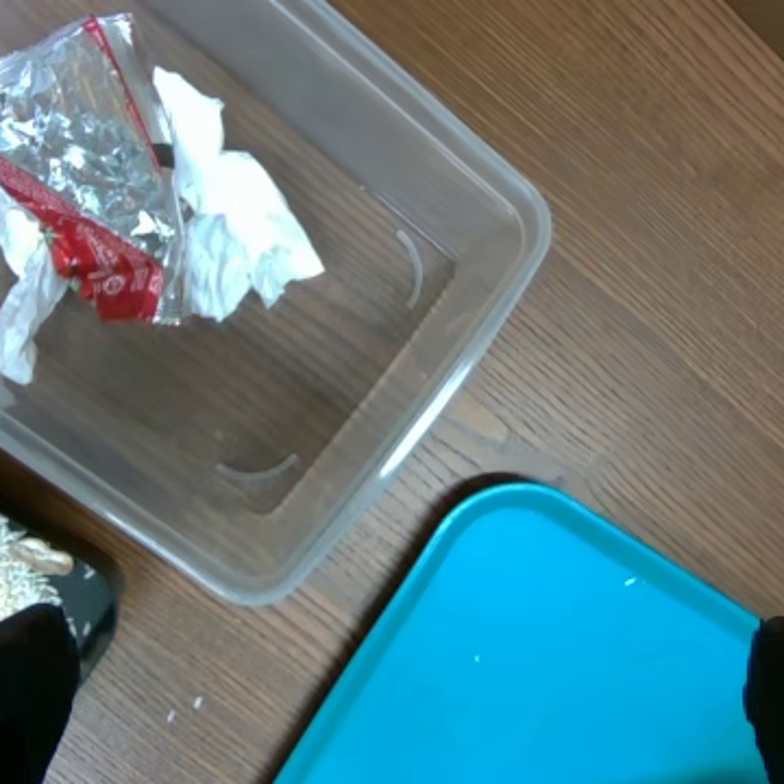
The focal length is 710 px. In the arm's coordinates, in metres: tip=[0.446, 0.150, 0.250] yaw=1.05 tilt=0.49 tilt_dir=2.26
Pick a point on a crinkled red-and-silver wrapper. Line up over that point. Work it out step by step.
Crinkled red-and-silver wrapper: at (55, 105)
Spot straight below the gripper: (316, 462)
Offset right in the picture ~ -0.105 m
Offset up in the picture ~ 0.144 m
Picture right, in the arm's axes = (cos(yaw), sin(yaw)) = (cos(1.05), sin(1.05)) = (0.498, 0.867)
Picture up, in the arm's axes = (-sin(yaw), cos(yaw)) = (-0.867, 0.498)
Move = offset right * picture right + offset up * picture up = -0.105 * (0.498, 0.867) + 0.144 * (-0.867, 0.498) = (-0.177, -0.019) m
Goal = tip + move = (0.446, 0.150) + (-0.177, -0.019) = (0.269, 0.131) m
Distance to move = sqrt((-0.177)**2 + (-0.019)**2) = 0.178 m
Lined up before the move (within 0.02 m)? 0.178 >= 0.02, so no
